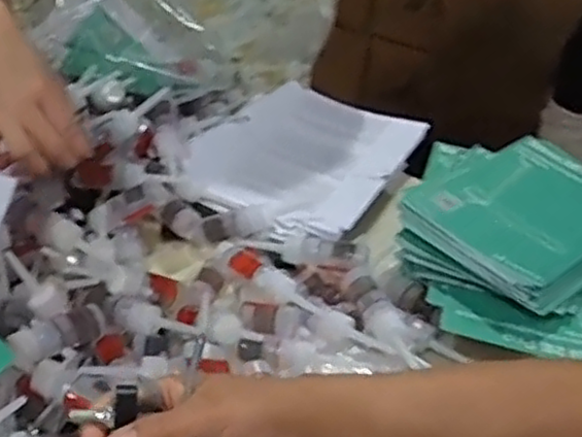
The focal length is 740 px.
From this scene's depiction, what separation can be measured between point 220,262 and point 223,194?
0.09 meters

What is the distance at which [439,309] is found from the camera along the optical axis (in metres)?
0.59

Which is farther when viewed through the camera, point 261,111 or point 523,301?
point 261,111

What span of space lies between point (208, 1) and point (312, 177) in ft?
0.77

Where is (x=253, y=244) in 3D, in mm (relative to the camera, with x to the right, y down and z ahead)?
(-35, 24, 664)

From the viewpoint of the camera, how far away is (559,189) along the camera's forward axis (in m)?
0.68

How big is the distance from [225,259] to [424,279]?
0.542 ft

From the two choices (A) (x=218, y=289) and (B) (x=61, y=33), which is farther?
(B) (x=61, y=33)

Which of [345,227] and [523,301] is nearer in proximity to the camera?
[523,301]

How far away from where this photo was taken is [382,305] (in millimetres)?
586

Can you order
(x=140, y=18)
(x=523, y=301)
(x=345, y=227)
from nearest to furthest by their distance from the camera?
1. (x=523, y=301)
2. (x=345, y=227)
3. (x=140, y=18)

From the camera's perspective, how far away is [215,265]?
0.64 m

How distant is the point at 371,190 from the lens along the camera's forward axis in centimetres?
72.9

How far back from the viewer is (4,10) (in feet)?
1.91

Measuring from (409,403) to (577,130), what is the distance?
119.9 cm

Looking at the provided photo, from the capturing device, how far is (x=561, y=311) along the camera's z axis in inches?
23.15

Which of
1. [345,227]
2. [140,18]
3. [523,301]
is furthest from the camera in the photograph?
[140,18]

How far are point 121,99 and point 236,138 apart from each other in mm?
128

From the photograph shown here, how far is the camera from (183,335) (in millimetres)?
539

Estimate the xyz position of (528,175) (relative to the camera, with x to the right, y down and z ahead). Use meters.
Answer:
(0.200, -0.035, 0.684)

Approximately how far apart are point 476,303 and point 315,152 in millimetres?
260

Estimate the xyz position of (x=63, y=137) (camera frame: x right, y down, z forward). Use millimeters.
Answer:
(-181, -65, 572)

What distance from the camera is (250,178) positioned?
0.73 m
